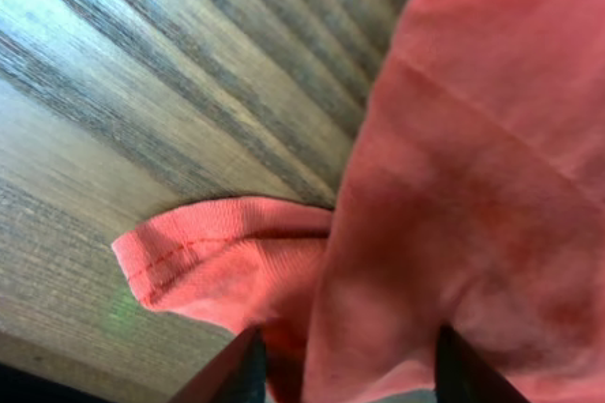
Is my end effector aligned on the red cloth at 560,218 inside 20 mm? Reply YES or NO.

NO

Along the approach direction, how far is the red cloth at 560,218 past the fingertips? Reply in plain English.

10 mm ahead.

